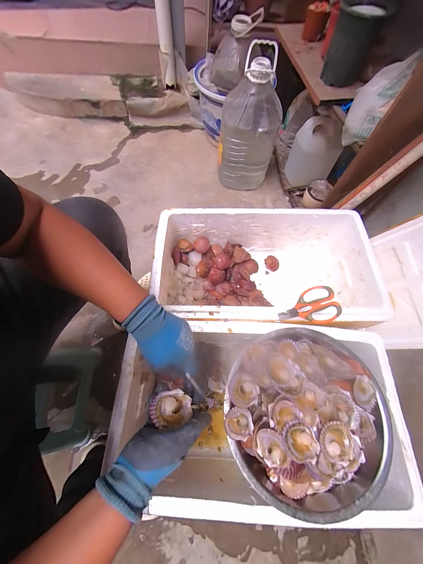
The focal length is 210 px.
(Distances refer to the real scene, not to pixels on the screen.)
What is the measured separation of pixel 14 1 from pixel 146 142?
1.512 metres

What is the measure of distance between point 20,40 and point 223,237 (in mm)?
2049

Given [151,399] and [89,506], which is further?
[151,399]

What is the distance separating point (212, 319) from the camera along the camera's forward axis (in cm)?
57.0

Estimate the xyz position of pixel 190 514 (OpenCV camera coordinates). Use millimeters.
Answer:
(-43, 466, 410)

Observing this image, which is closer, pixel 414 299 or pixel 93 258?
pixel 93 258

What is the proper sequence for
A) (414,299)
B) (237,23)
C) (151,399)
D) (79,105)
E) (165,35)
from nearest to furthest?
(151,399)
(414,299)
(237,23)
(165,35)
(79,105)

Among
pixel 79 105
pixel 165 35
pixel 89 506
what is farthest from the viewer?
pixel 79 105

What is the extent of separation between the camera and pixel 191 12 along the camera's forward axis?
144.8 cm

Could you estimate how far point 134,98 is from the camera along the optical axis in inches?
49.99

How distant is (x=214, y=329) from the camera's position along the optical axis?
559mm

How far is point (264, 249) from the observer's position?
2.945ft

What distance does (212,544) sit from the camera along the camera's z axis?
0.584 meters

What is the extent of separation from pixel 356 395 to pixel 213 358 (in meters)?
0.410

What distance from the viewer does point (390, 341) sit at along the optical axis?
0.685 meters

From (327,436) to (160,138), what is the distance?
159.2cm

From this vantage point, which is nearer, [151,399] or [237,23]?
[151,399]

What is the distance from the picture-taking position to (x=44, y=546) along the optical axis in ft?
0.728

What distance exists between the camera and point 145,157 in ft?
4.006

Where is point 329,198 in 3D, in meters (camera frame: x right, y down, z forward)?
(0.466, -0.328, 0.808)

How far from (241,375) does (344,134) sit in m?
0.788

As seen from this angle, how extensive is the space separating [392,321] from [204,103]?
4.279 feet

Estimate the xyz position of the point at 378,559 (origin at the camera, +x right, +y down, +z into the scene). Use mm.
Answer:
(470, 780, 577)
